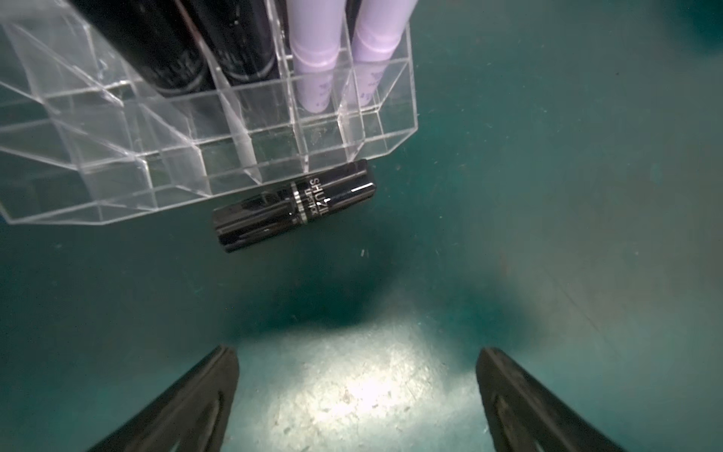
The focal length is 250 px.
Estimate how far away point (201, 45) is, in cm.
7.5
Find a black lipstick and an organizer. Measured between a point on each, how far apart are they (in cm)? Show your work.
Black lipstick: at (257, 219), depth ≈ 11.6 cm
Organizer: at (156, 154), depth ≈ 11.9 cm
Offset in the image plane ≈ 5.6 cm
Depth offset = 11.9 − 11.6 = 0.3 cm
Straight-line distance = √(offset in the image plane² + depth offset²) = √(5.6² + 0.3²) = 5.6 cm
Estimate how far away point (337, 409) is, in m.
0.131
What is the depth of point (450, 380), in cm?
14.4
